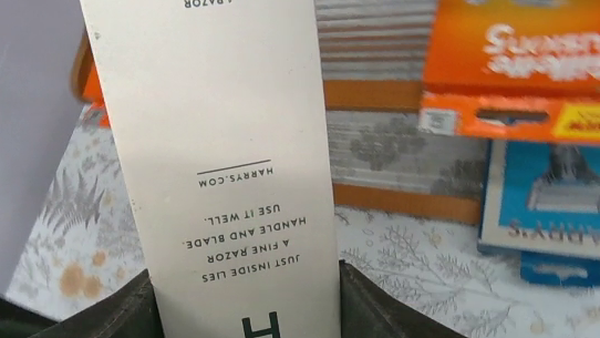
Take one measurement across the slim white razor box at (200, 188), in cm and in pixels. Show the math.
Real size ~ 5.3 cm
Endpoints: (131, 205), (328, 157)
Size in pixels = sqrt((328 - 131)**2 + (205 - 157)**2) = 203 px
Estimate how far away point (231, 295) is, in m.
0.12
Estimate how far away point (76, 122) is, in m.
0.70
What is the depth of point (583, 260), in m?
0.31
